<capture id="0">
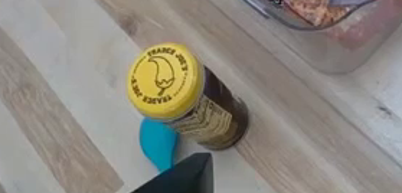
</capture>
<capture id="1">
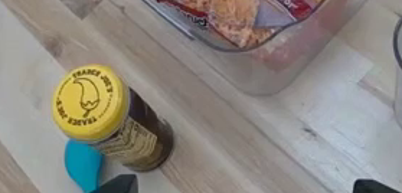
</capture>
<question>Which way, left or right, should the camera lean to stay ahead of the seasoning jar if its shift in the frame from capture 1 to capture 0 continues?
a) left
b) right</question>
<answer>b</answer>
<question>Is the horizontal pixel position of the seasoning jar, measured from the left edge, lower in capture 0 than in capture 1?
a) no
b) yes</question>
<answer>a</answer>
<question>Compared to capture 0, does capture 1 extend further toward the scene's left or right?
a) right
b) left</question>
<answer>a</answer>
